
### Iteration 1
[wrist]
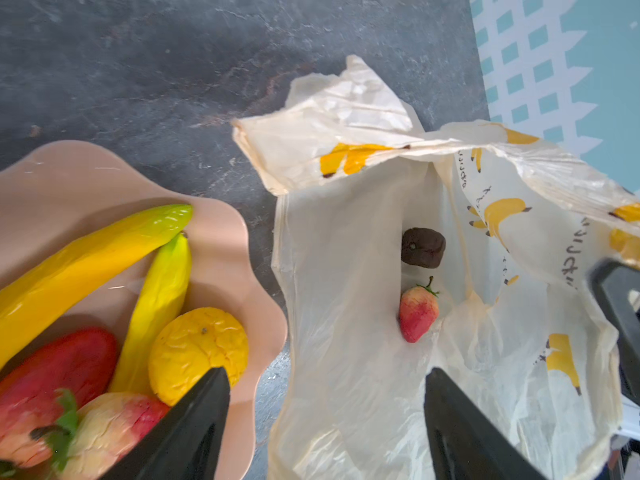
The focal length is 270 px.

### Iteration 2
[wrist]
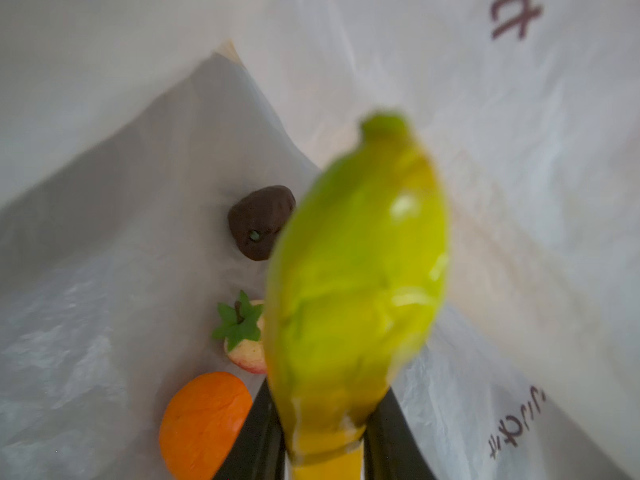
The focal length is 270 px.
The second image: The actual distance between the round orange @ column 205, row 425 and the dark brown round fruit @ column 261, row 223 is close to 12.6 cm.
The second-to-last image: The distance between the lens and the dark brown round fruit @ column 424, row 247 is 37.3 cm.
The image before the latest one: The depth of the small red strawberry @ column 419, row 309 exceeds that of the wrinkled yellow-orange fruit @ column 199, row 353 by 17.9 cm.
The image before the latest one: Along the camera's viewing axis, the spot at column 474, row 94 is 53.9 cm out.
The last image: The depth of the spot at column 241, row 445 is 6.3 cm.
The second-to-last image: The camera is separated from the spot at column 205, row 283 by 23.1 cm.
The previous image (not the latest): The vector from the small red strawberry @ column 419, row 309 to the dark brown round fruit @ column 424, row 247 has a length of 7.9 cm.
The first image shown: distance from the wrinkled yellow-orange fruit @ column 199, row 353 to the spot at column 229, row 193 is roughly 14.6 cm
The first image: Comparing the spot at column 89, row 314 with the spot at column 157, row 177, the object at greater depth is the spot at column 157, row 177.
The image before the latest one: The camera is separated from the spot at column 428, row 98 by 45.6 cm.
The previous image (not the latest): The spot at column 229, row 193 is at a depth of 27.1 cm.
